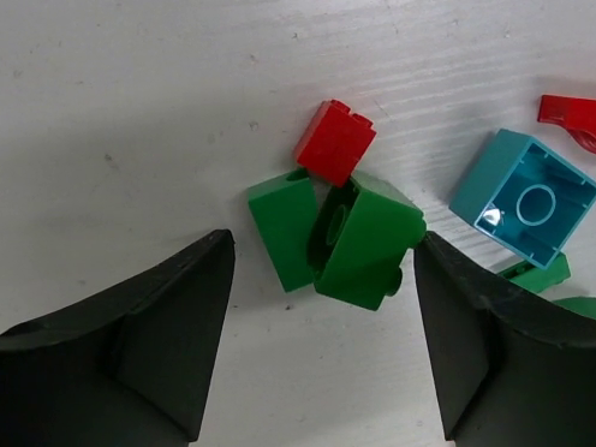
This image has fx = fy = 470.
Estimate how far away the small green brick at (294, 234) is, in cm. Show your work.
True size: about 3.3 cm
Edge pixels: (274, 178), (312, 280)
Apparent size = sqrt((312 - 274)^2 + (280 - 178)^2) = 109 px
Distance = focal length * true size / apparent size = 470 * 3.3 / 109 = 14.2 cm
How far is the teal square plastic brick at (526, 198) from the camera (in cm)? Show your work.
True size: about 3.6 cm
Edge pixels: (475, 162), (572, 230)
Apparent size = sqrt((572 - 475)^2 + (230 - 162)^2) = 118 px
Distance = focal length * true size / apparent size = 470 * 3.6 / 118 = 14.3 cm
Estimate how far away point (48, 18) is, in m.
0.128
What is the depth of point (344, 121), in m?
0.138
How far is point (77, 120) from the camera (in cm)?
13.6
